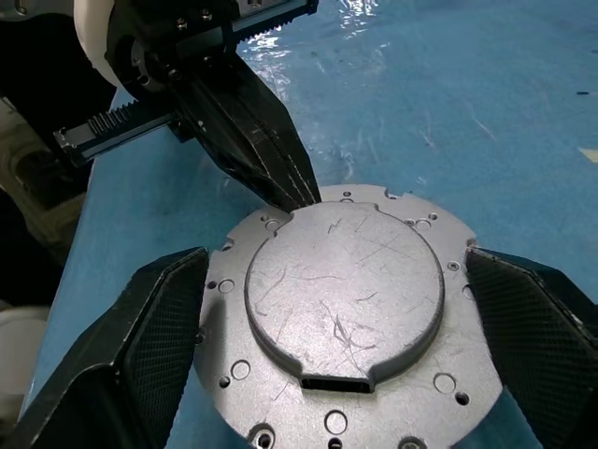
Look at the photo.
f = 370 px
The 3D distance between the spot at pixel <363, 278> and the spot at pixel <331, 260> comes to 0.01 meters.
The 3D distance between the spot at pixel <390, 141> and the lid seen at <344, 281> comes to 0.14 meters.
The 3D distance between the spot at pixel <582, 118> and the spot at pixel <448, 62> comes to 0.10 meters.
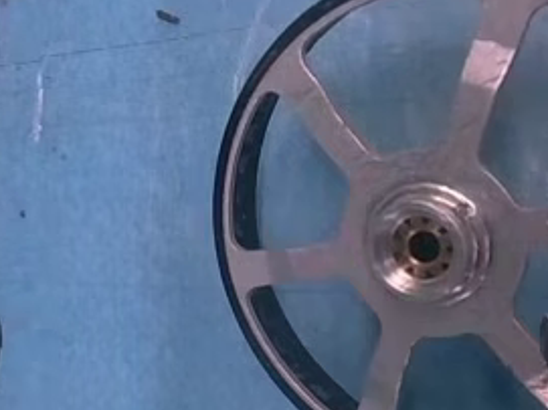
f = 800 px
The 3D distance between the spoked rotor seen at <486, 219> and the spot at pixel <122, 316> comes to 0.09 meters.
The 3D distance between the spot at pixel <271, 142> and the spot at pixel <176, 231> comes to 0.03 meters.
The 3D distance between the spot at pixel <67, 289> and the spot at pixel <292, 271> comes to 0.07 meters.
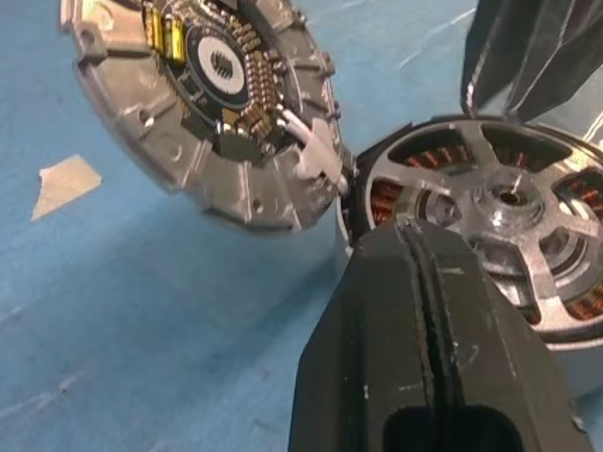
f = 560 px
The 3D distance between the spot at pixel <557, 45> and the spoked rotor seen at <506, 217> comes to 0.05 meters.
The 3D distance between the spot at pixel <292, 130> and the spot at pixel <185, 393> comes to 0.08 meters.
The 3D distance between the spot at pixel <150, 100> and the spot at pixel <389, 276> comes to 0.06 meters.
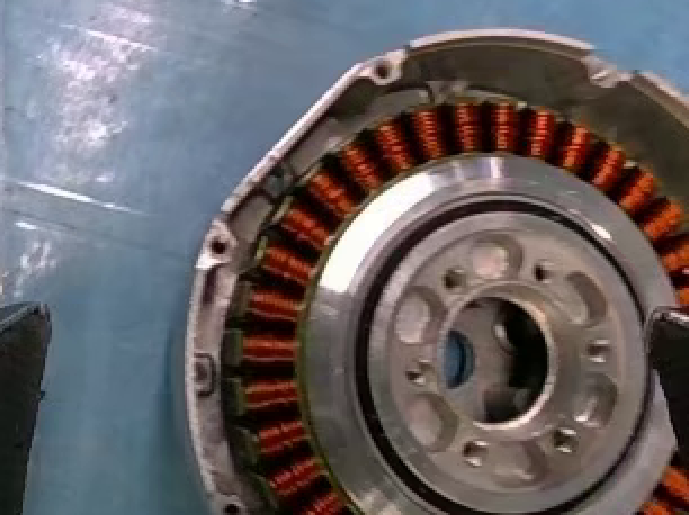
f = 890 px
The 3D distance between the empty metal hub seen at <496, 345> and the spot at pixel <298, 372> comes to 0.03 meters.
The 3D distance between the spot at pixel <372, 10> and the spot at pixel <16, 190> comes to 0.07 meters.
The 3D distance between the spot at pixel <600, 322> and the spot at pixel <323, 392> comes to 0.04 meters.
